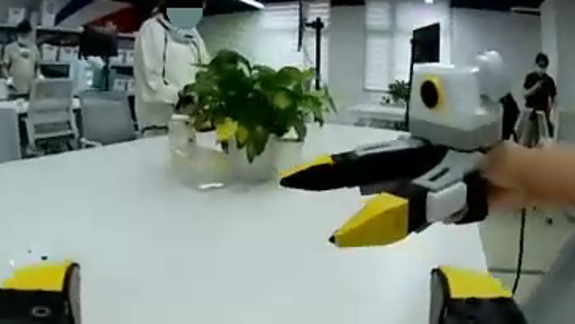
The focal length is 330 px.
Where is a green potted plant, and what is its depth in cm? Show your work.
Pixel: (250, 110)
Edge pixels: (203, 67), (305, 132)
Size in the image = √((305 − 203)² + (132 − 67)²) = 121 px
Actual size ≈ 30.7 cm
Depth = focal length × actual size / size in the image = 330 × 30.7 / 121 = 83.7 cm
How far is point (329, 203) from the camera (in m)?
0.707
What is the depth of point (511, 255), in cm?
164.5
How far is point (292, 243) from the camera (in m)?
0.525
